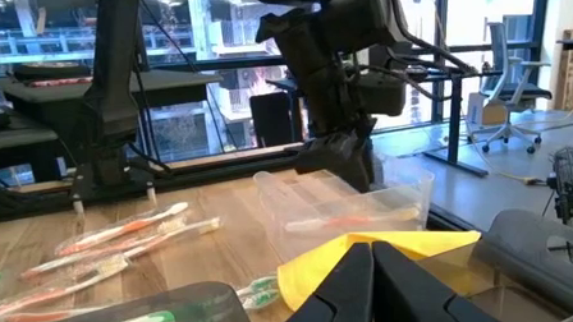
Q1. What's the vertical misalignment between the gripper heading and the yellow cloth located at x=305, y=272, seen in the wrist cam? (Unit: cm)
A1. Down: 15.6 centimetres

Q2. Must the end effector translate rightward to align with the yellow cloth? Reply YES or NO.
A2. NO

Q3. Along the direction of approach, how far does the yellow cloth lie ahead of the tips? (Unit: cm)
A3. 23.8 centimetres

